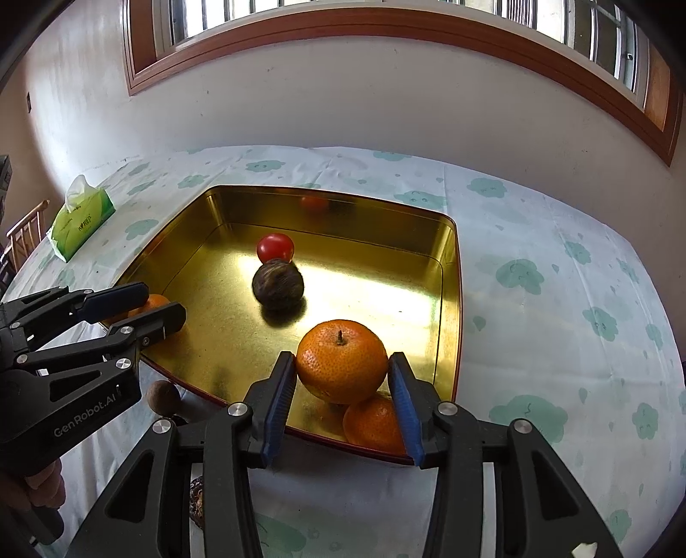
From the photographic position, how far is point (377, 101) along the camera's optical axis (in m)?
0.42

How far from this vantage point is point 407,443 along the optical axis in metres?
0.08

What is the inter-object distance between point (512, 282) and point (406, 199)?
6.25 inches

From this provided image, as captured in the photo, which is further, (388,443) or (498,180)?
(498,180)

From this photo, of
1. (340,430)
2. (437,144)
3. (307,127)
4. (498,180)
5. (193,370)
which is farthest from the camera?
(307,127)

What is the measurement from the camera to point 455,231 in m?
0.18

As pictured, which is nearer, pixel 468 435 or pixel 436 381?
pixel 468 435

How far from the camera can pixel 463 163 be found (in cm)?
45.7

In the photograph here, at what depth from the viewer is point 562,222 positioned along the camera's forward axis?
28.8 cm

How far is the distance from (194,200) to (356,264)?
0.549 ft

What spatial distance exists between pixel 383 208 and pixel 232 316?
148 millimetres

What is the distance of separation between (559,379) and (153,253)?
35.2 cm

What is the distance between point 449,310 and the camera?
16.5 centimetres

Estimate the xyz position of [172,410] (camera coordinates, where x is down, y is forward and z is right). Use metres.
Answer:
(0.075, 0.131, -0.108)

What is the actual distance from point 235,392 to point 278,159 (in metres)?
0.36

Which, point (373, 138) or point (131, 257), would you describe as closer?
point (131, 257)

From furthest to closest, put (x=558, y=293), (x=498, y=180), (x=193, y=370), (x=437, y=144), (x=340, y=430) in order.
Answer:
(x=437, y=144)
(x=498, y=180)
(x=558, y=293)
(x=193, y=370)
(x=340, y=430)

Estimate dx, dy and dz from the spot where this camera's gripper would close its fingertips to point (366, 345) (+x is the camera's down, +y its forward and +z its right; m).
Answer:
(-0.014, -0.020, 0.009)

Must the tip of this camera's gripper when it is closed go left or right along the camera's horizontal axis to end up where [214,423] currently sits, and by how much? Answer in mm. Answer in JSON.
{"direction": "left", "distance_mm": 40}

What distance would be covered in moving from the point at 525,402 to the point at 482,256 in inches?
5.81

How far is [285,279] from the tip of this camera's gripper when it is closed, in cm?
8.2

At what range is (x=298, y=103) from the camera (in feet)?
1.51

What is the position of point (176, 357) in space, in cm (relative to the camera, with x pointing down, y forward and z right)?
(4.9, 16.6, -12.5)

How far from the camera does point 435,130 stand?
429 millimetres

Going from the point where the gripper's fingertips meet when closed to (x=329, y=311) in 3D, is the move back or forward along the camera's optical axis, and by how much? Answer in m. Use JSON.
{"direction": "forward", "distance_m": 0.066}

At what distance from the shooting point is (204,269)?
0.736 feet

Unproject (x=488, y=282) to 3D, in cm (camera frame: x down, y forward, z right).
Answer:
(-0.9, 21.3, 13.3)
